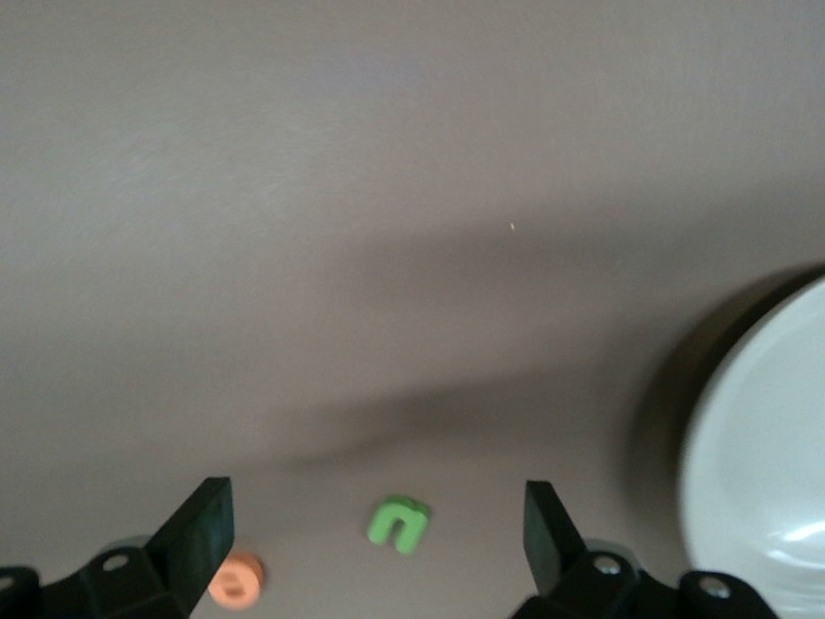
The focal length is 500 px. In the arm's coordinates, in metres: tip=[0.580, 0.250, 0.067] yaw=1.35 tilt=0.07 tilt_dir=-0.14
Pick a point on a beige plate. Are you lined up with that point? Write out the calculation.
Beige plate: at (762, 477)
Spot straight below the gripper: (390, 411)
Error right in the picture ≈ 0.178 m
Error up in the picture ≈ -0.035 m
Picture right, in the arm's axes = (cos(yaw), sin(yaw)) = (cos(1.35), sin(1.35)) = (0.219, 0.976)
Picture up, in the arm's axes = (-sin(yaw), cos(yaw)) = (-0.976, 0.219)
Move = error right * picture right + error up * picture up = 0.178 * (0.219, 0.976) + (-0.035) * (-0.976, 0.219) = (0.073, 0.166) m
Target = tip + move = (0.580, 0.250) + (0.073, 0.166) = (0.653, 0.416) m
Distance to move = sqrt(0.073^2 + 0.166^2) = 0.181 m
Lined up (within 0.02 m)? 0.181 >= 0.02, so no
